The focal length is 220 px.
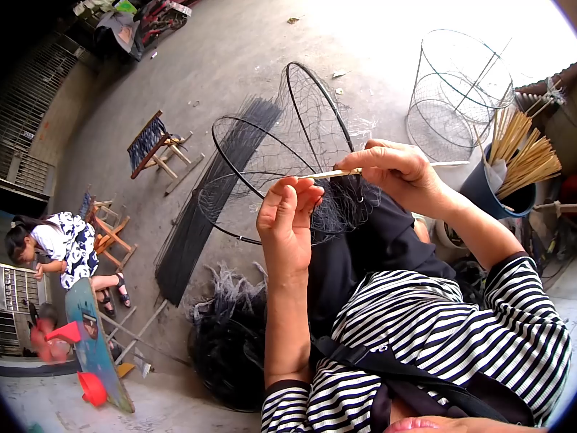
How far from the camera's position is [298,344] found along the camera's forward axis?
1.010 ft

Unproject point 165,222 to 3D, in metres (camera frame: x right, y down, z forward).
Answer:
(-0.675, 0.035, 1.090)

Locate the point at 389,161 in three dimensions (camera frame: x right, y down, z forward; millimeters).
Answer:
(95, -52, 191)

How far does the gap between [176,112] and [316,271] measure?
4.771ft

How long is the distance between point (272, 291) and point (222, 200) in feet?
2.47

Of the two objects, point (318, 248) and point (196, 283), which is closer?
point (318, 248)

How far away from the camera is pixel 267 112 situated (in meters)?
1.05

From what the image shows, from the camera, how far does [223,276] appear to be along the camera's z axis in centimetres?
88.2

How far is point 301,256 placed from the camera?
286 millimetres

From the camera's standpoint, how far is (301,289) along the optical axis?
0.30m

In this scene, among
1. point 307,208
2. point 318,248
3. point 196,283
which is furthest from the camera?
point 196,283

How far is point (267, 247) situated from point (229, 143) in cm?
91.0

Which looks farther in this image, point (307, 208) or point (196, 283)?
point (196, 283)

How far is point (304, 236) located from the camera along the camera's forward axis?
0.999ft

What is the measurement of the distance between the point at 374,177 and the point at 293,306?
0.664 feet

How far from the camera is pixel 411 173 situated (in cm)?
19.2

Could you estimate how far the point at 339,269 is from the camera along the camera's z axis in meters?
0.45

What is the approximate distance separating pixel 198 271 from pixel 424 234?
94.9 cm

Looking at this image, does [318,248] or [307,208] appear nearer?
[307,208]

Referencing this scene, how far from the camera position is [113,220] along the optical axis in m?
1.24

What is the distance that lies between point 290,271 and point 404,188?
16.7 cm

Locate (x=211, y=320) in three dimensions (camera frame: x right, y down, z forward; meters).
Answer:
(-0.281, 0.385, 0.721)

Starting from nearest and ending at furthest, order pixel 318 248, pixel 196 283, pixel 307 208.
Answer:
pixel 307 208 → pixel 318 248 → pixel 196 283
